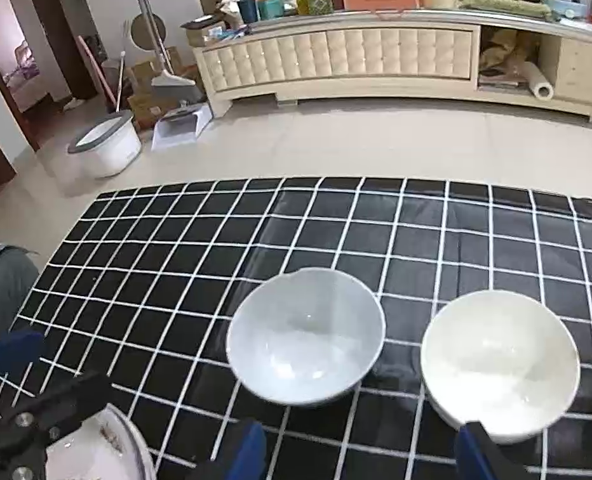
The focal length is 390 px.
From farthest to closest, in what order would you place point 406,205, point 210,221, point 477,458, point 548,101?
point 548,101 → point 210,221 → point 406,205 → point 477,458

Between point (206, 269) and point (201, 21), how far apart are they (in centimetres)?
144.1

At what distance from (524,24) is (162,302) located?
4.829ft

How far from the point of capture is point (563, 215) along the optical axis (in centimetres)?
36.5

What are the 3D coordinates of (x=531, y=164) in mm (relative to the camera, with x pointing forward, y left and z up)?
(1112, -761, 291)

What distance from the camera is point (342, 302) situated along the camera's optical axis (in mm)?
297

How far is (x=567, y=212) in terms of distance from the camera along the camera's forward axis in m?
0.37

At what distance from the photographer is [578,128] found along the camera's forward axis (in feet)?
4.06

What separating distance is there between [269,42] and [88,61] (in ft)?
3.42

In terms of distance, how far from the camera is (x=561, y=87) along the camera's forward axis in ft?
3.97

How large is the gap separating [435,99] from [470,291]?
141.4 centimetres

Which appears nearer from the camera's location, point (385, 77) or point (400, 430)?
point (400, 430)

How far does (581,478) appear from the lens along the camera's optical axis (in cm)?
18.3

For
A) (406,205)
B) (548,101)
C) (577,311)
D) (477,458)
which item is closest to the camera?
(477,458)

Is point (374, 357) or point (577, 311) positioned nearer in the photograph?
point (374, 357)

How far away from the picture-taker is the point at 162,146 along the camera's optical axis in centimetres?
170.8

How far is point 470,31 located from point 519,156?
1.700 feet

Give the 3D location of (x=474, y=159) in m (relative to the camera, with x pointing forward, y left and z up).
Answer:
(1.171, -0.570, 0.289)

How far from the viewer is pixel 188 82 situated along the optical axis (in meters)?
1.60

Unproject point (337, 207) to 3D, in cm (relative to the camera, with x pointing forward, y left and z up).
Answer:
(44.3, -4.7, 3.8)

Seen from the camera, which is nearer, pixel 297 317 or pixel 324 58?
pixel 297 317

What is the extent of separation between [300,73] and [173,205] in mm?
1209

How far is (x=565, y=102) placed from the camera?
1244 mm
